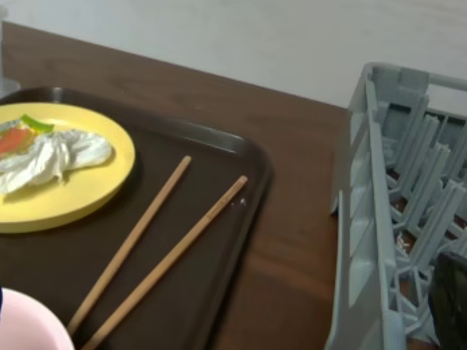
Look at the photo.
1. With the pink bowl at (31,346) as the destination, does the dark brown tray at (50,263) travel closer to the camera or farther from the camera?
closer
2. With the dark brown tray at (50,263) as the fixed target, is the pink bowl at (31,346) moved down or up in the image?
up
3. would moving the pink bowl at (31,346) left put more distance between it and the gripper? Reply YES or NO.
YES
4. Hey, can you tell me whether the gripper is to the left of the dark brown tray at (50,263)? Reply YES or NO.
NO
